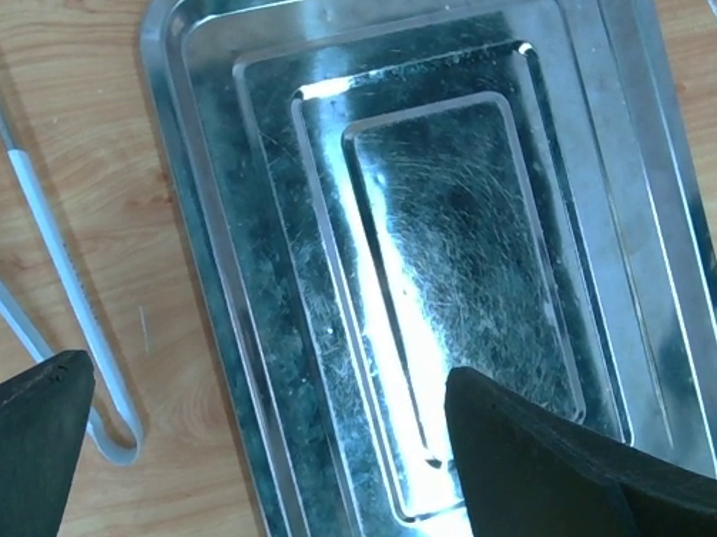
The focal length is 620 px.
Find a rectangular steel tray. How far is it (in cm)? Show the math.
Pixel: (416, 106)
Endpoints: (212, 328), (701, 209)
Span in pixels = sqrt((701 - 212)^2 + (328 - 209)^2) = 503 px
Real span: about 25.9 cm
Depth = focal length * real span / span in pixels = 620 * 25.9 / 503 = 31.9 cm
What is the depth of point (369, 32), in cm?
30.4
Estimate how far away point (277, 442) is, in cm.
29.6
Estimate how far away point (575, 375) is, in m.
0.32
